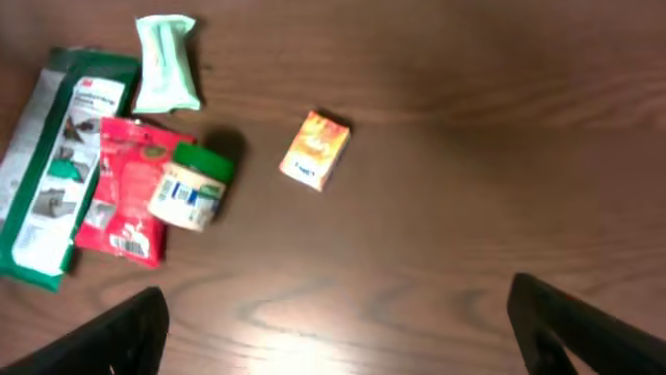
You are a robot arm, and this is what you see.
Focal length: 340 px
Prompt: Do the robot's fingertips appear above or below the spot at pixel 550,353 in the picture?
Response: Above

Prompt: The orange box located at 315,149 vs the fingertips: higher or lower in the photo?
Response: Higher

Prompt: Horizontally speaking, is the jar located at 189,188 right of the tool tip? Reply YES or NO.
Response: NO

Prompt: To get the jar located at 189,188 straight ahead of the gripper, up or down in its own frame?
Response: Down

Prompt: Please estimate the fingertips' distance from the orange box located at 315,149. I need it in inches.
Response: Roughly 11.1 inches

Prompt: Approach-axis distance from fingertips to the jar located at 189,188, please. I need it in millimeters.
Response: Roughly 236 millimeters

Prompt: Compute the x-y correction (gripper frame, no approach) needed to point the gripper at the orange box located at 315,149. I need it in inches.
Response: Left 0.7 inches; down 1.8 inches

